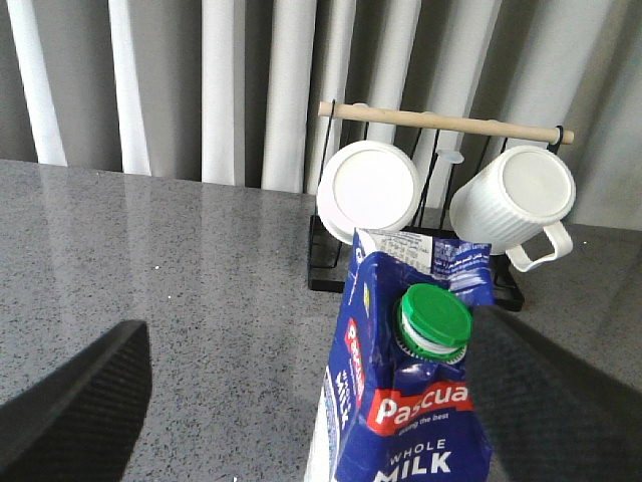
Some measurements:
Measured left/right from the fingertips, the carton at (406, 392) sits 3.4 centimeters to the right.
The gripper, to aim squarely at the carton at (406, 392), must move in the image down.
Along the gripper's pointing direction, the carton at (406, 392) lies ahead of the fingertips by 5.7 centimeters.
